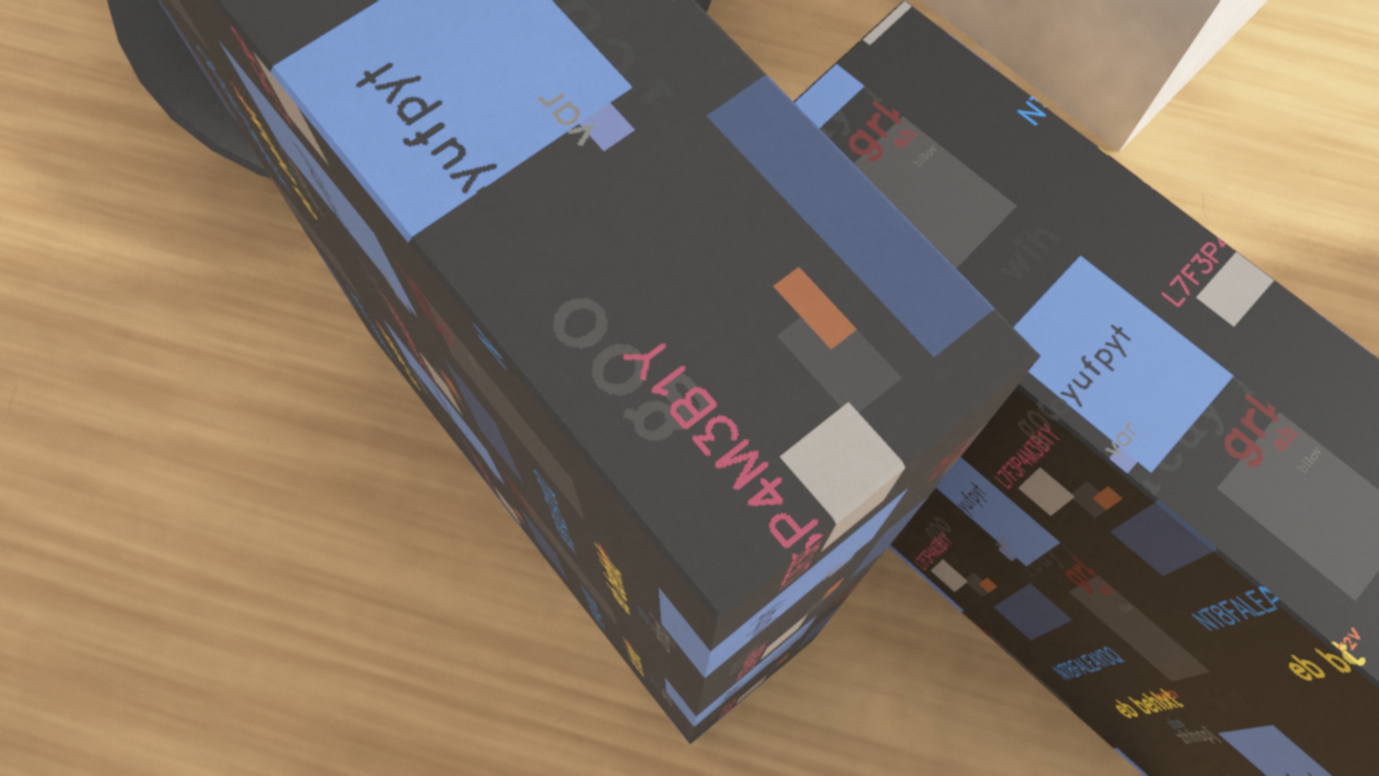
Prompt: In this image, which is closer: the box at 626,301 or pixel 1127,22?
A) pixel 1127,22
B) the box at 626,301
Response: B

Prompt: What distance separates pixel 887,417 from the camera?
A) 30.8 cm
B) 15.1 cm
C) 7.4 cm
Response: B

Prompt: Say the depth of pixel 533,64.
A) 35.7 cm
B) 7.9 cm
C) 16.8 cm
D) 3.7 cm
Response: C

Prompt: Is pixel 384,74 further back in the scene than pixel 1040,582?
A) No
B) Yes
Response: A

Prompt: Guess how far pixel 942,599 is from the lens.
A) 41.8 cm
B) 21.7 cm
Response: A

